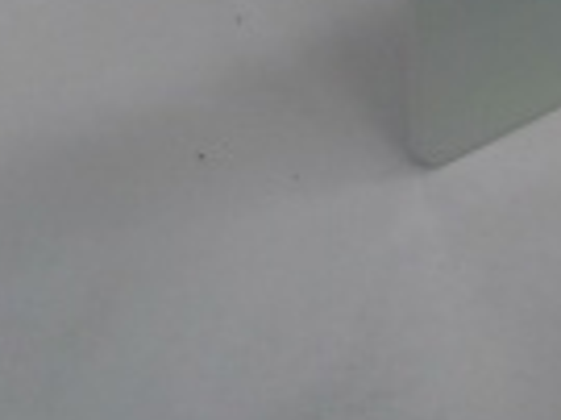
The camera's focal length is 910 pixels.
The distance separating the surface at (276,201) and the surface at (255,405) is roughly 4.9 cm.
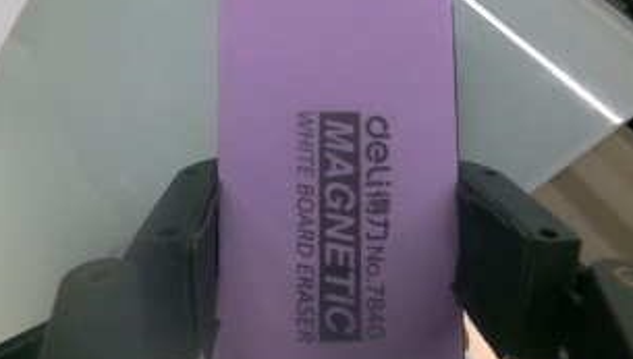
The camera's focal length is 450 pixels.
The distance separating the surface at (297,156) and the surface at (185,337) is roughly 3.8 cm.
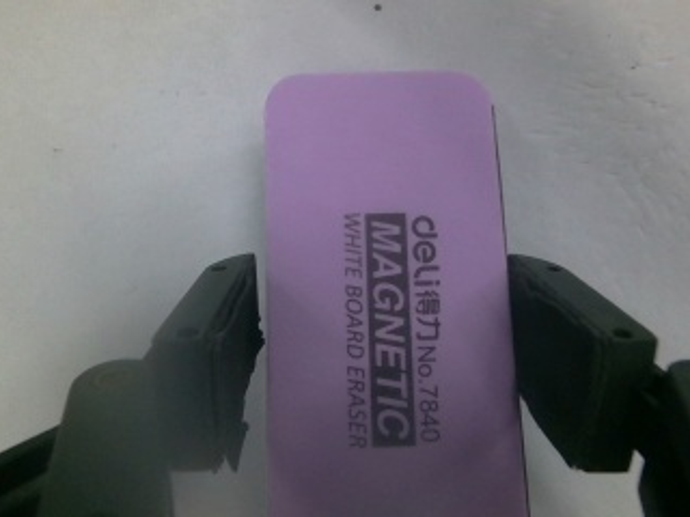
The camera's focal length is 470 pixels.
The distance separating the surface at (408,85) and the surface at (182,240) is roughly 7.2 cm.
